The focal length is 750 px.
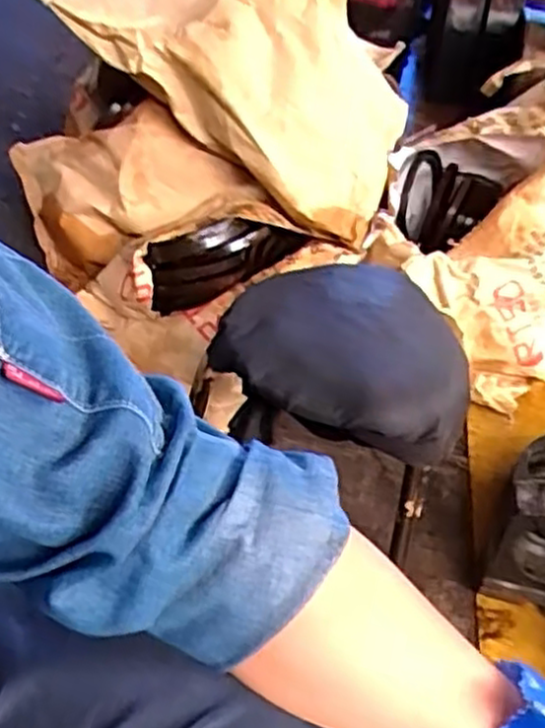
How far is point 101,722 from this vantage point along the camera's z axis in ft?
1.26

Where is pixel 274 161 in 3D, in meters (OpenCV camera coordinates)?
(0.003, -0.327, 1.234)

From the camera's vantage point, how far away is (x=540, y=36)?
2.23 m

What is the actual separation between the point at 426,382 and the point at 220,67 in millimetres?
628

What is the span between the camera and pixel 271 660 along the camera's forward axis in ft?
1.12

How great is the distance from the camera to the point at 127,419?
286 millimetres

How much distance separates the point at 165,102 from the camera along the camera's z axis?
1.24 m

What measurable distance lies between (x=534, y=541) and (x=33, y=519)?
0.84 meters

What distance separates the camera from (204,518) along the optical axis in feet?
1.06

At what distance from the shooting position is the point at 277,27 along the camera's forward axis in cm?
124.2

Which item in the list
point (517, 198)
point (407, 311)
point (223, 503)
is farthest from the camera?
point (517, 198)

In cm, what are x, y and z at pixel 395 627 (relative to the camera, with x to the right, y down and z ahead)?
(5.8, 12.4, 34.6)

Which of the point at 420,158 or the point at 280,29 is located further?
the point at 420,158

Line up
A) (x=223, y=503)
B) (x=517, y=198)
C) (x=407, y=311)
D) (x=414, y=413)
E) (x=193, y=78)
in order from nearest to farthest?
(x=223, y=503) → (x=414, y=413) → (x=407, y=311) → (x=193, y=78) → (x=517, y=198)

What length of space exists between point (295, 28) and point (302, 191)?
10.33 inches

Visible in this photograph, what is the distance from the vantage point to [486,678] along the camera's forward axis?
34.9cm

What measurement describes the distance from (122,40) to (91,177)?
24.8 centimetres

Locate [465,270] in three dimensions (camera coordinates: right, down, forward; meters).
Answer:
(0.307, -0.147, 1.200)

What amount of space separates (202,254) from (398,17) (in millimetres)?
1826

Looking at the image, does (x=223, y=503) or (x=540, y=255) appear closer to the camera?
(x=223, y=503)

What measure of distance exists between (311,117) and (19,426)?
3.662ft

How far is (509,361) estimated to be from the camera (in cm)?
124.3
